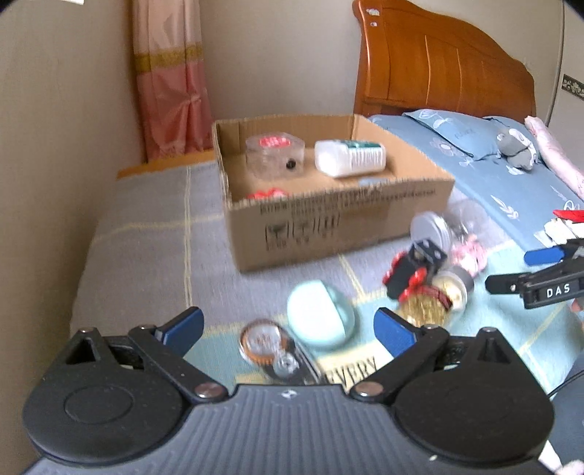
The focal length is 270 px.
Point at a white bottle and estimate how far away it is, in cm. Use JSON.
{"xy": [350, 157], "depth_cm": 33.2}
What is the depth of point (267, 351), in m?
0.186
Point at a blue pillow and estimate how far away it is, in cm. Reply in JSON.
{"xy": [471, 135], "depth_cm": 85.3}
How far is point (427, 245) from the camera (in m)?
0.220
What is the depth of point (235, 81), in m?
0.994
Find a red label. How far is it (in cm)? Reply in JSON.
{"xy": [274, 141], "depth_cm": 35.0}
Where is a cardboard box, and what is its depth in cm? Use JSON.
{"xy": [328, 227], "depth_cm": 24.4}
